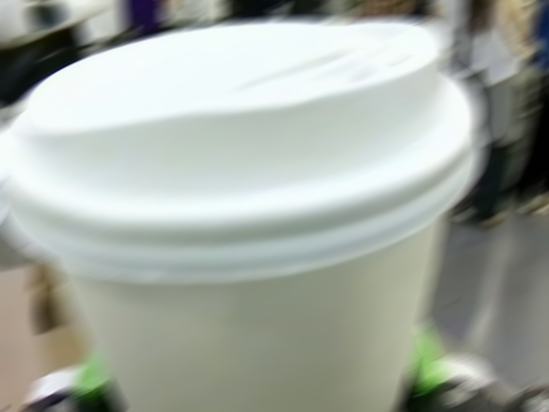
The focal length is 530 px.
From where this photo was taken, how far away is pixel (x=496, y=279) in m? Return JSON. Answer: {"value_m": 2.62}
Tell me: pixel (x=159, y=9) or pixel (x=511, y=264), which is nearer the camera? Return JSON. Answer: {"value": "pixel (x=511, y=264)"}
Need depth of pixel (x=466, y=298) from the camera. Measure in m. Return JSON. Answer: {"value_m": 2.45}
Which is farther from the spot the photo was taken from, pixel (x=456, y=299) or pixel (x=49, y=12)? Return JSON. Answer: {"value": "pixel (x=456, y=299)"}
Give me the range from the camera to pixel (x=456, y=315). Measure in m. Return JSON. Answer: {"value_m": 2.33}
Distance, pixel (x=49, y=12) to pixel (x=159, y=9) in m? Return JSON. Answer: {"value_m": 4.04}
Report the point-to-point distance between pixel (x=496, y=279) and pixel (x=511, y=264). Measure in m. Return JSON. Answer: {"value_m": 0.21}
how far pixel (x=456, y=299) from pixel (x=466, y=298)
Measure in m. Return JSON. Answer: {"value_m": 0.06}
